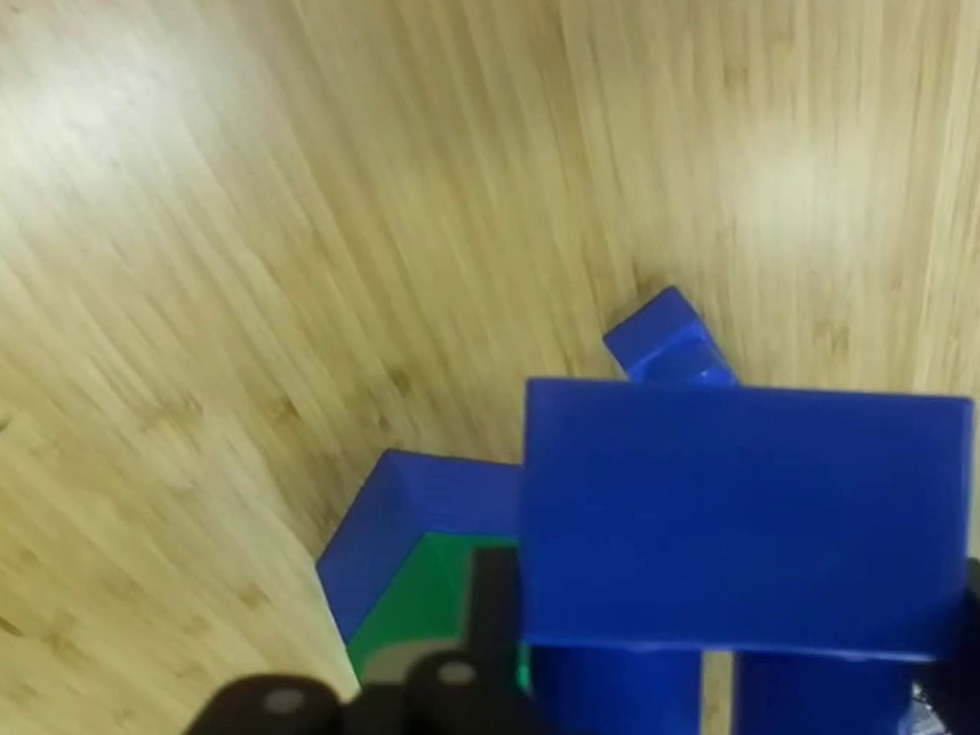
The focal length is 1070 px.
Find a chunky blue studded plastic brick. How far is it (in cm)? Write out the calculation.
Pixel: (745, 514)
Edge pixels: (521, 510), (965, 529)
Size in the image = sqrt((965 - 521)**2 + (529 - 510)**2) = 444 px
Actual size ~ 6.1 cm
Distance from the camera = focal length * actual size / size in the image = 1070 * 6.1 / 444 = 14.7 cm
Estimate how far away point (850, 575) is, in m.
0.147
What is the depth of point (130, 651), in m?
0.396
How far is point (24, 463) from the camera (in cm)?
31.2
